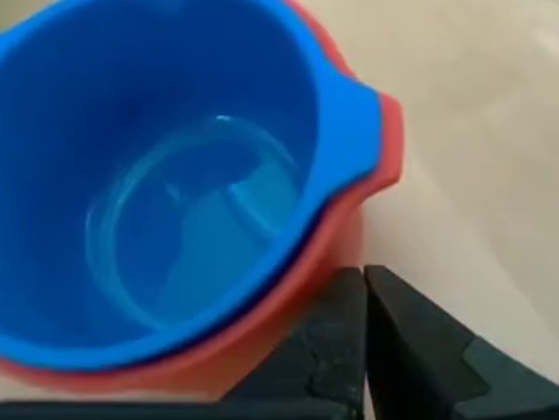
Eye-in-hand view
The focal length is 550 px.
How far does the camera sit from the red cup at (328, 249), in centimetres? Round it. Write numbers in words.
nine centimetres
In three-dimensional space, how far apart are the blue cup at (124, 165) and the surface at (56, 332), in centimetres? Round it. Write numbers in words.
five centimetres
So how far away from us is the blue cup at (124, 165) in this picture, in centimetres? Round it. Write numbers in words.
fourteen centimetres
distance camera the surface at (223, 104)
(Unit: centimetres) Round it. Write numbers in words.
fourteen centimetres
Estimate the camera's range to the surface at (56, 332). (Unit: centimetres) Round it. Write numbers in words.
eleven centimetres
Give me the depth of the surface at (481, 169). (Unit: centimetres) Round it. Write numbers in words.
fourteen centimetres
i need the depth for the surface at (464, 104)
(Unit: centimetres) Round it. Write numbers in words.
fifteen centimetres
